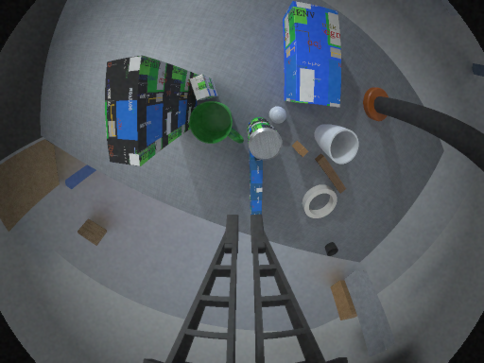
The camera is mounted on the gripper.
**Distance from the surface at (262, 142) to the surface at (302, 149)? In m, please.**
0.13

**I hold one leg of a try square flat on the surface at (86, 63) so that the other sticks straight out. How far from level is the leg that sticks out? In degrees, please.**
90

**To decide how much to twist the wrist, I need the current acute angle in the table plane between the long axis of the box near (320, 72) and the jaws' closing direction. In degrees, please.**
90

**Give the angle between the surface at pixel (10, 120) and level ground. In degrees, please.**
90

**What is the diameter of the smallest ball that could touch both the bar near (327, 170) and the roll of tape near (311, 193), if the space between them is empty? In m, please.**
0.01

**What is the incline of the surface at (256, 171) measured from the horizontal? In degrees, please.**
0

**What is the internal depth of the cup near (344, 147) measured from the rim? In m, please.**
0.10

